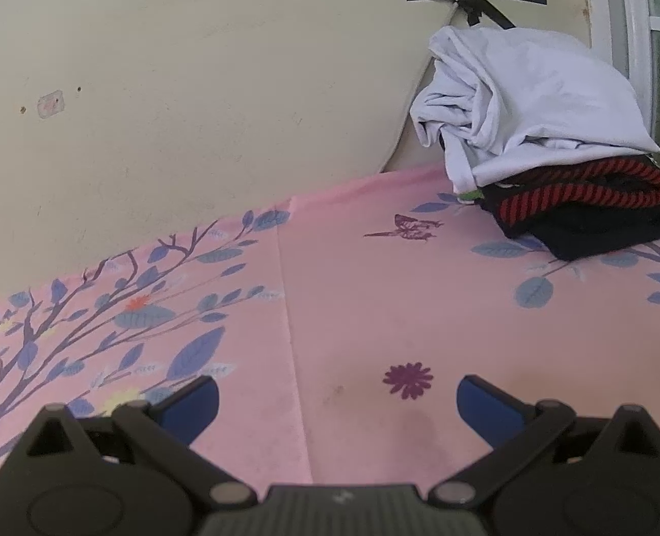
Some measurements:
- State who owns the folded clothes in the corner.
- The photo doesn't show who owns the clothes, so I can't tell.
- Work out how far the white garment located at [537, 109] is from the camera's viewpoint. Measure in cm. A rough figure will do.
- Around 29 cm
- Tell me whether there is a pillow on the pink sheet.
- No, there isn't.
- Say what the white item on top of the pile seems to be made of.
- It seems to be made of soft woven or knitted fabric.
